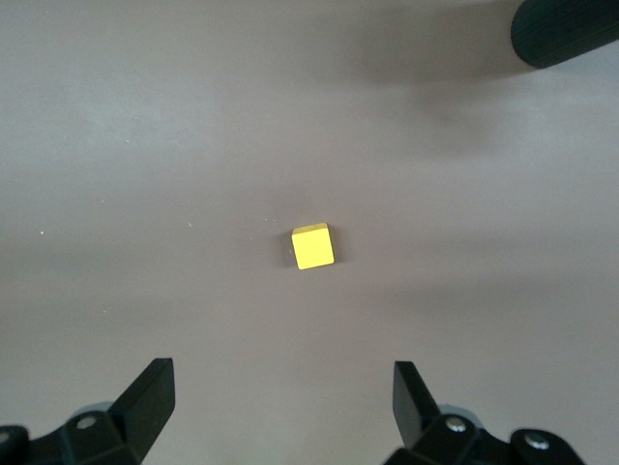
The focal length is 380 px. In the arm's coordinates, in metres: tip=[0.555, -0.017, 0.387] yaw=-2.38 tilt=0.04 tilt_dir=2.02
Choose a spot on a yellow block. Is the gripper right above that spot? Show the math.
Yellow block: at (310, 239)
Going straight down, the gripper lands at: (304, 238)
Error right in the image ≈ 0.009 m
Error up in the image ≈ -0.001 m
Image right, in the arm's axes = (cos(yaw), sin(yaw)) = (cos(-2.38), sin(-2.38)) = (-0.724, -0.690)
Image up, in the arm's axes = (-sin(yaw), cos(yaw)) = (0.690, -0.724)
Move = error right * image right + error up * image up = 0.009 * (-0.724, -0.690) + (-0.001) * (0.690, -0.724) = (-0.007, -0.005) m
Goal = tip + move = (0.555, -0.017) + (-0.007, -0.005) = (0.548, -0.022) m
Distance to move = sqrt((-0.007)^2 + (-0.005)^2) = 0.009 m
Lined up (within 0.02 m)? 0.009 < 0.02, so yes
